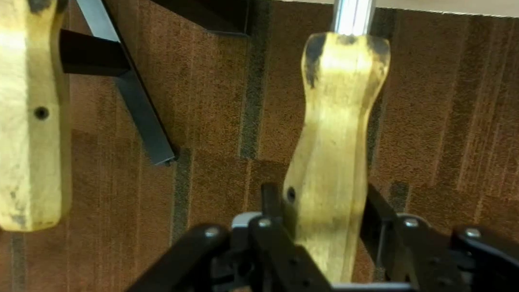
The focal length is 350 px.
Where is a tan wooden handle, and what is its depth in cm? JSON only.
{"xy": [338, 112], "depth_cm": 13.8}
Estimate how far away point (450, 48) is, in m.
0.857
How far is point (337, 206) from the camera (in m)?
0.142
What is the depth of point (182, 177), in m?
1.078
